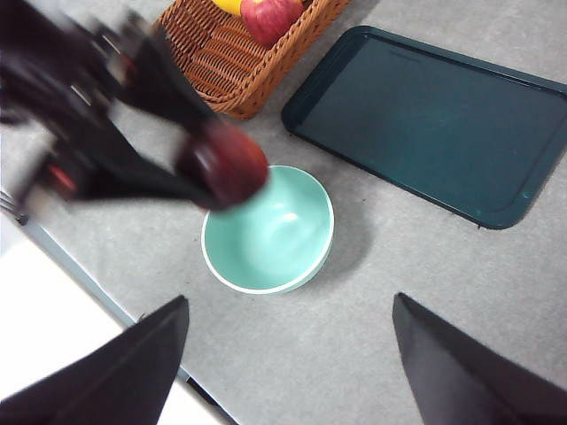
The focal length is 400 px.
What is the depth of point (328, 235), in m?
0.33
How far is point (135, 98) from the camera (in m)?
0.26
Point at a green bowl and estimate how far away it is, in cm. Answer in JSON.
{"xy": [267, 245], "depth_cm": 39.3}
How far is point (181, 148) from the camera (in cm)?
24.2
